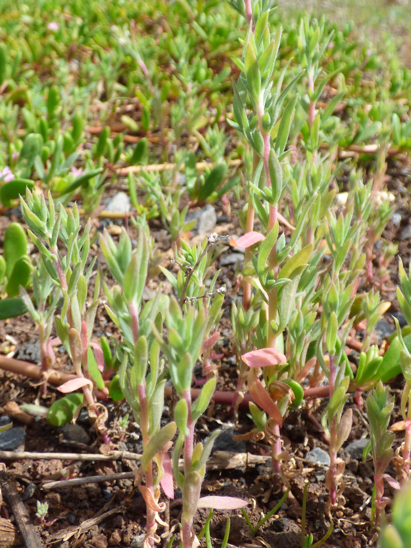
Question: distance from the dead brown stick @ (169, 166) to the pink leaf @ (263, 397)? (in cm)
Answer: 22.0 centimetres

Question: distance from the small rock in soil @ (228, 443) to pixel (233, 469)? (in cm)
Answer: 1.2 centimetres

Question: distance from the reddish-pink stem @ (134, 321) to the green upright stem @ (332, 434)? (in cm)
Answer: 7.8 centimetres

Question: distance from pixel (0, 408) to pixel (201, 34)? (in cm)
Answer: 38.5 centimetres

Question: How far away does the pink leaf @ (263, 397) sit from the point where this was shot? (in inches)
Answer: 9.9 inches

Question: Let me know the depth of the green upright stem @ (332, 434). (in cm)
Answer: 24.8 centimetres

